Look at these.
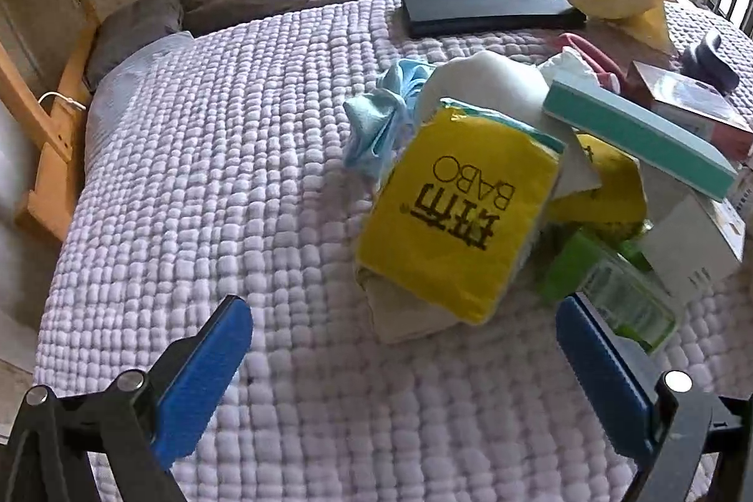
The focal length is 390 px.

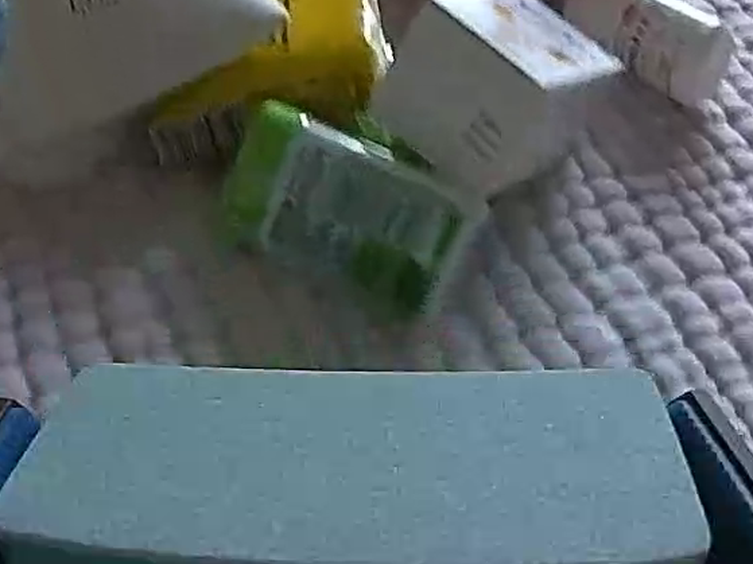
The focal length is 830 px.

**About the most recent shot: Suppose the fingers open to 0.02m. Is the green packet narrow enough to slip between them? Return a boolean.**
False

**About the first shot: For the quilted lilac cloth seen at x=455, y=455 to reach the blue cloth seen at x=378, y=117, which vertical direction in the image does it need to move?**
Up.

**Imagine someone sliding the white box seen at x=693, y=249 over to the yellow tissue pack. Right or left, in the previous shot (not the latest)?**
Left.

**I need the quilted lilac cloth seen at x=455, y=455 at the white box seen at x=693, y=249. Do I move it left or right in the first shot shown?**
Right.

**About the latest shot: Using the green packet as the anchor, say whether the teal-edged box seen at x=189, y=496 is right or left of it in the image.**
Left.

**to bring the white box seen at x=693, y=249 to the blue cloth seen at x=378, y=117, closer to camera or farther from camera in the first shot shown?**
Farther.

